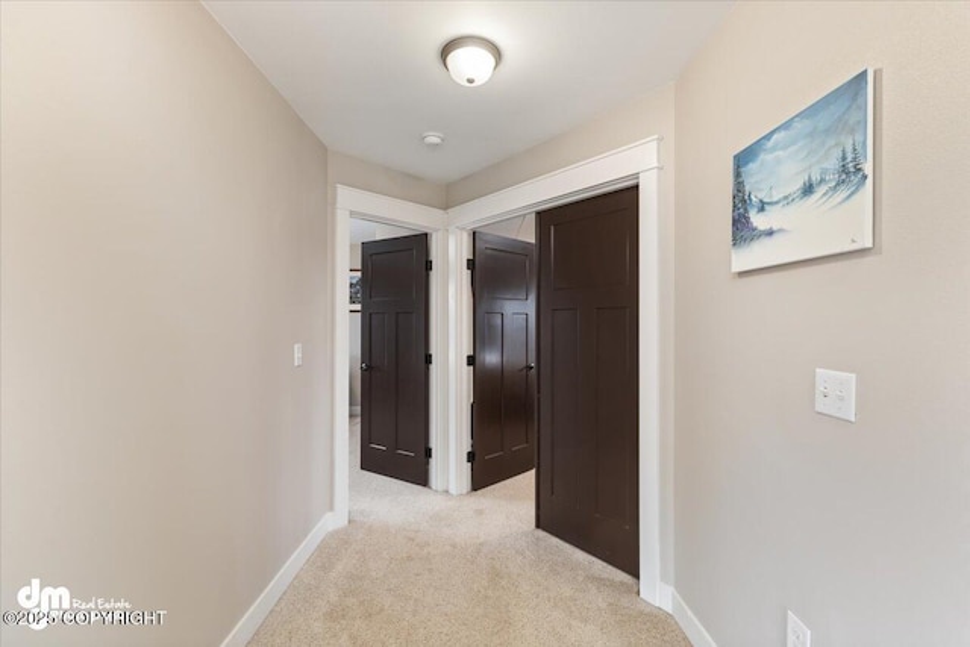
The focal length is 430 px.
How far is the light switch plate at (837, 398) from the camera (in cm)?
107.7
